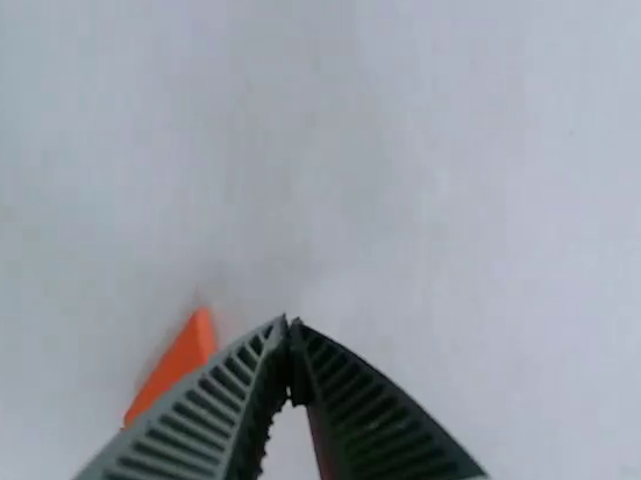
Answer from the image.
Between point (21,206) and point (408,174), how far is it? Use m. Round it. ~0.11 meters
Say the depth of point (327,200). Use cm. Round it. It's 14 centimeters away.
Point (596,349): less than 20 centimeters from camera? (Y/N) Y
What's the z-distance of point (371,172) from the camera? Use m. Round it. Estimated at 0.14 meters.
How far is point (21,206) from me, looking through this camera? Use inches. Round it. That's 6 inches.
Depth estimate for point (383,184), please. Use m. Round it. Its depth is about 0.14 meters.
